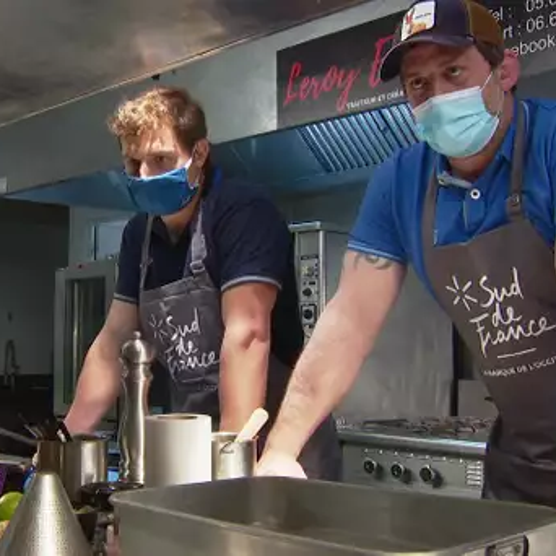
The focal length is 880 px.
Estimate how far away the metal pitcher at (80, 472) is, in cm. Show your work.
Edges: (78, 435), (78, 501)
Real size ≈ 8.9 cm
Size in the image = 501 − 435 = 66 px
Distance from the camera = focal length × real size ÷ size in the image = 880 × 8.9 ÷ 66 = 118.7 cm
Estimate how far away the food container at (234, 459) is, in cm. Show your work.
Edges: (232, 432), (232, 478)
Real size ≈ 5.5 cm
Size in the image = 478 − 432 = 46 px
Distance from the camera = focal length × real size ÷ size in the image = 880 × 5.5 ÷ 46 = 105.2 cm
